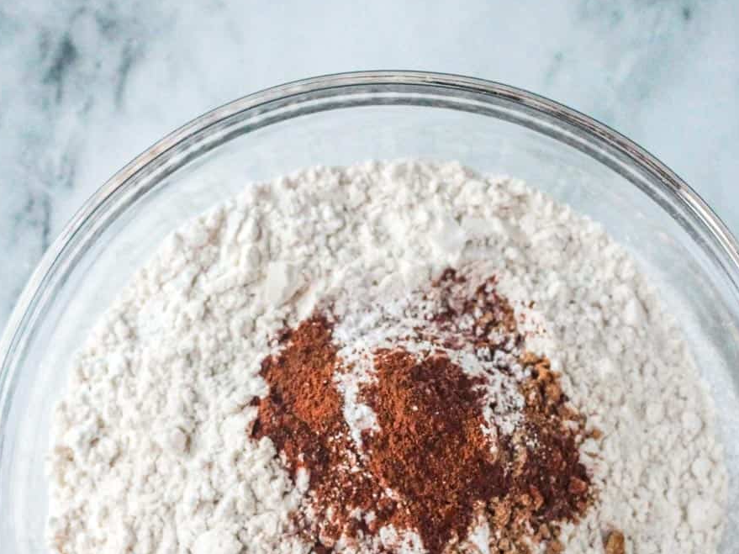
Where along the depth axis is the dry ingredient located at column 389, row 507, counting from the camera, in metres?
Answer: roughly 0.432 metres
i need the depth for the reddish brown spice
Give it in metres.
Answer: roughly 0.429 metres
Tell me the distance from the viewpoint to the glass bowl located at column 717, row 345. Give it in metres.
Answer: roughly 0.505 metres
